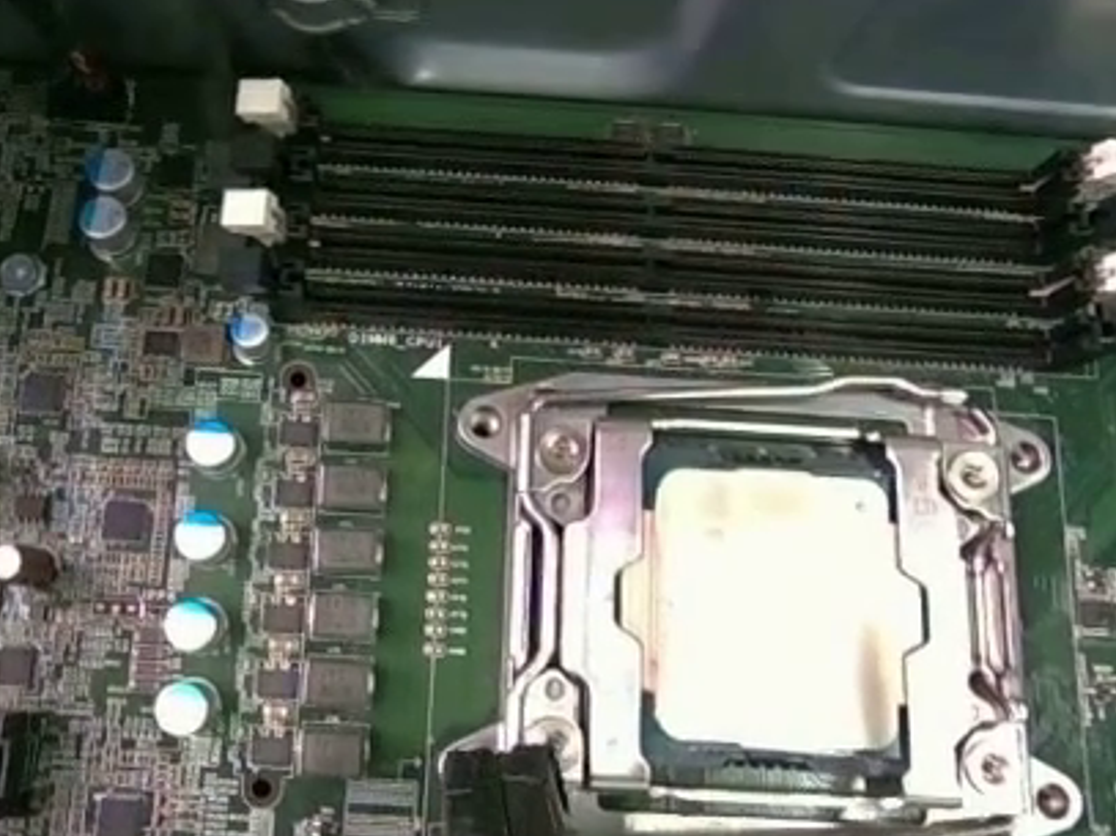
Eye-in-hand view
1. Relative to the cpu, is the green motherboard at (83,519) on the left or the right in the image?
left
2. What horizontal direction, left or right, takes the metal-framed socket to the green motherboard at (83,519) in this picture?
left
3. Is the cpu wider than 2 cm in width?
yes
